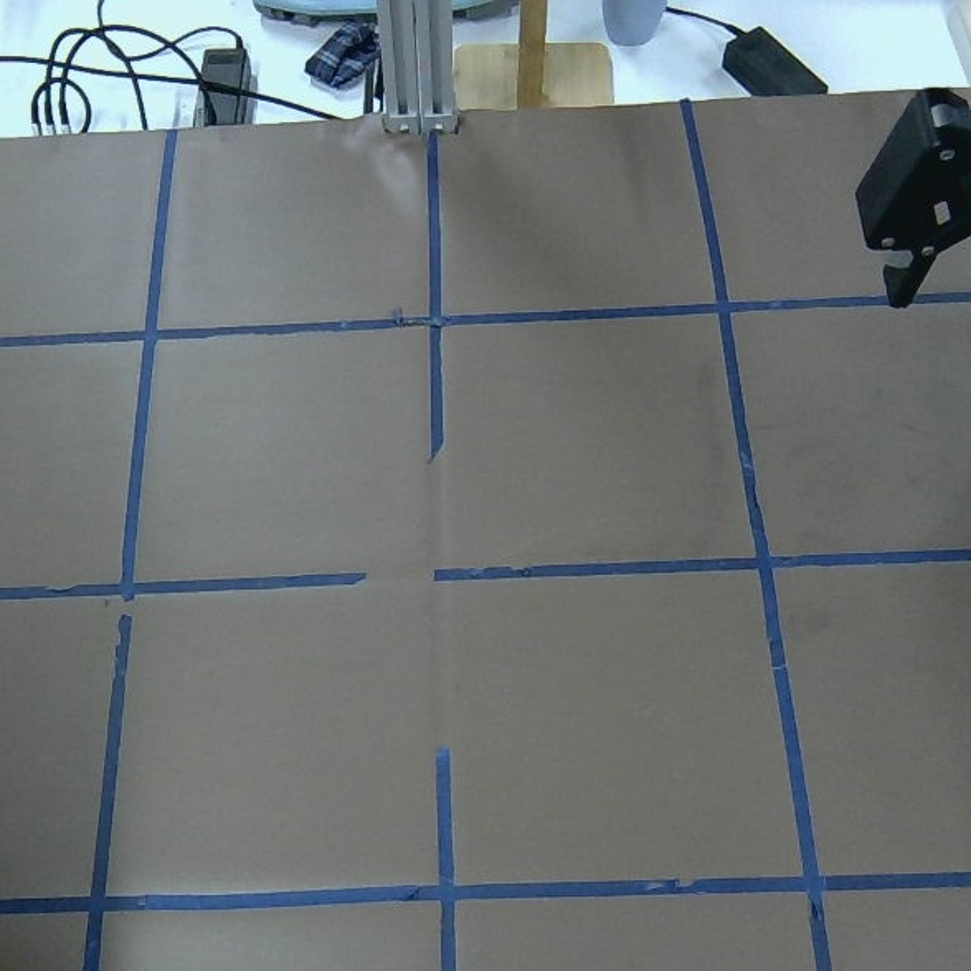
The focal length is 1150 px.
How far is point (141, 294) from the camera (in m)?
1.007
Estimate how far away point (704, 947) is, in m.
0.763
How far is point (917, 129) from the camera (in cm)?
42.1
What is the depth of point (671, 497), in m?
0.900
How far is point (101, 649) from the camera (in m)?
0.871
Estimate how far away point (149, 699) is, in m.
0.857
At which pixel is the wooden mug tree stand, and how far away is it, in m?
(532, 71), 1.141 m
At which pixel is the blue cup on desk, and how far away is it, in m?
(629, 22), 1.176 m
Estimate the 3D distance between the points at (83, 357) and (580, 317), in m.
0.426
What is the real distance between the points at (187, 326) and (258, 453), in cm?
14.5
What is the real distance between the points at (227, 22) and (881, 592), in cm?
91.6
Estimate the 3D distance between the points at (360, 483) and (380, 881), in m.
0.313
